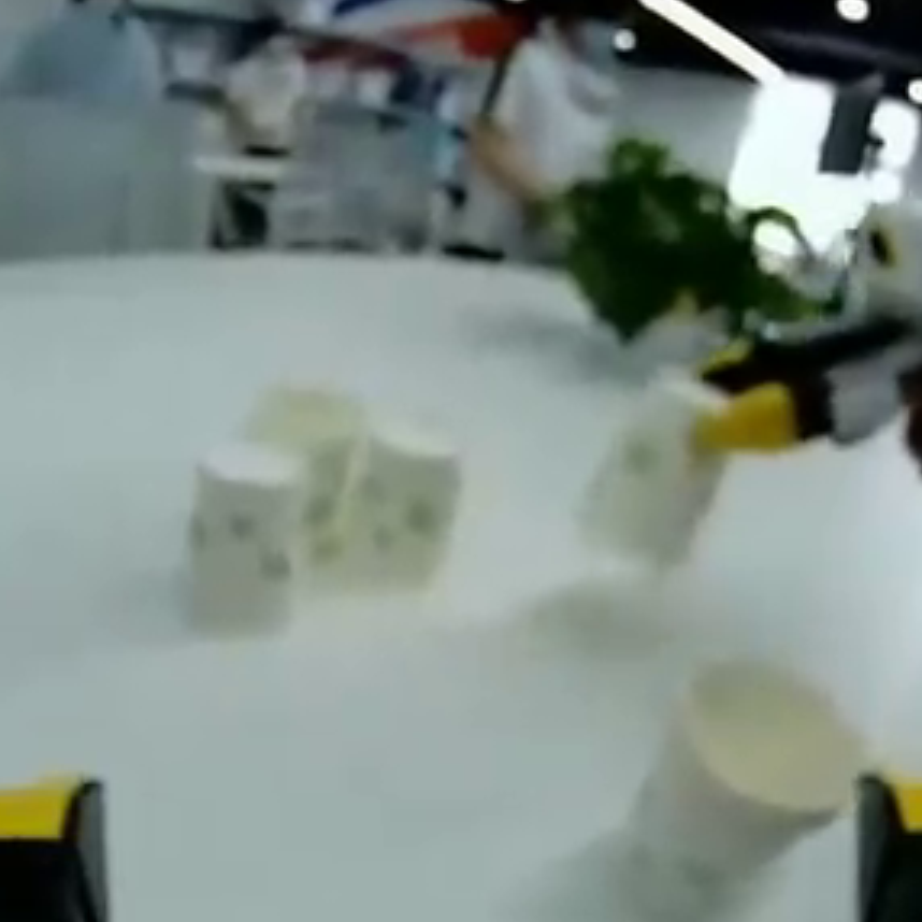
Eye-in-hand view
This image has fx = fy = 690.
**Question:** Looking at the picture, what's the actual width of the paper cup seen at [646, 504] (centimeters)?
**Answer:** roughly 5.5 cm

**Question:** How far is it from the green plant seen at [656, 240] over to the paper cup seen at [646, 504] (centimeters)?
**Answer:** roughly 51.6 cm

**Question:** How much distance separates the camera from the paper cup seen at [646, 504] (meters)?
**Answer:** roughly 0.328 m

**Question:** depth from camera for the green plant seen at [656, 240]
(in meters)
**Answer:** roughly 0.731 m

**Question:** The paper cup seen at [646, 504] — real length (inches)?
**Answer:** roughly 3.6 in

